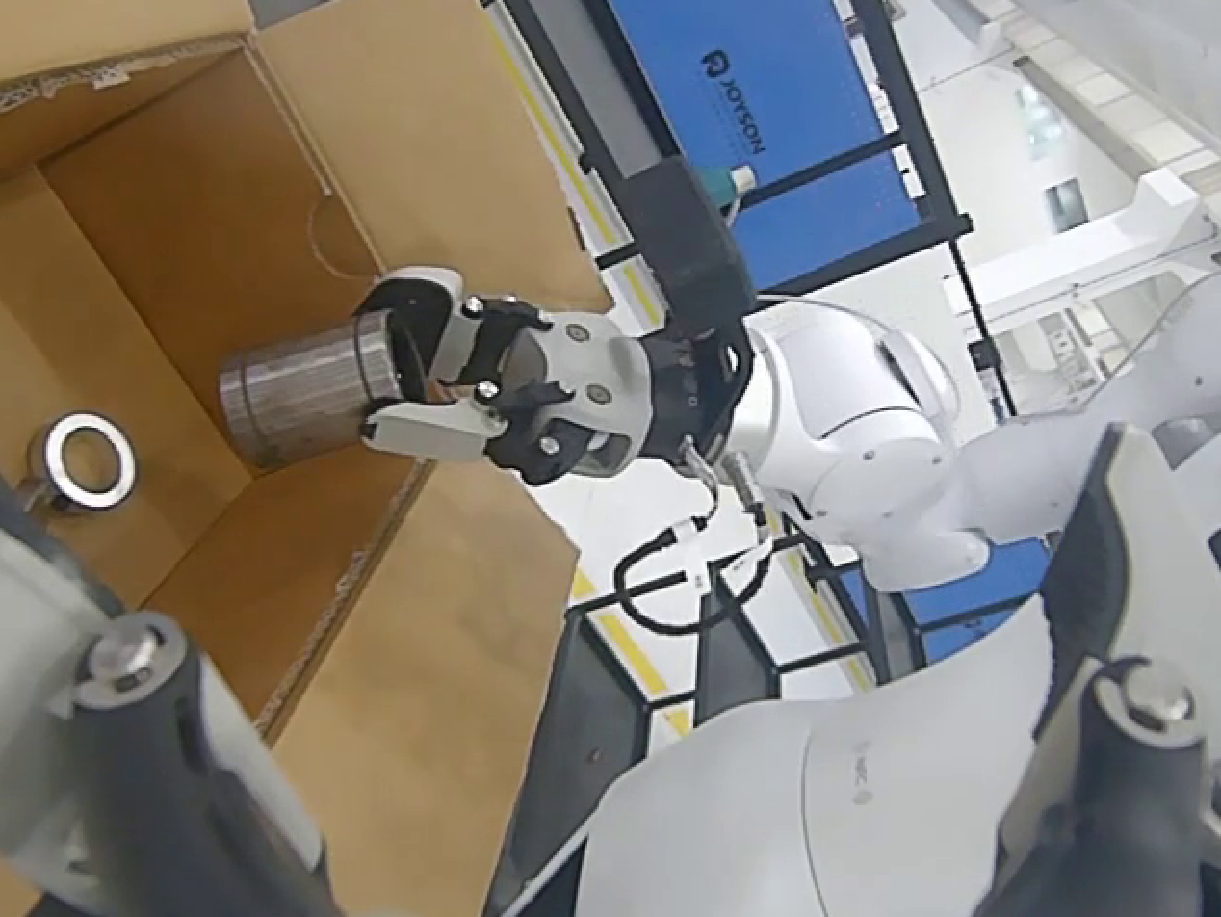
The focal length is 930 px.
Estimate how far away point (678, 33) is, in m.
3.011
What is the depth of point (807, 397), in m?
0.446
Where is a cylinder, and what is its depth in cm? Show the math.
Position in the image: (297, 399)
Endpoints: (227, 420), (401, 365)
Span in the image = sqrt((401 - 227)^2 + (420 - 365)^2) = 182 px
True span: about 7.3 cm
Depth = focal length * true span / span in the image = 930 * 7.3 / 182 = 37.3 cm
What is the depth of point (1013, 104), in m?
6.212
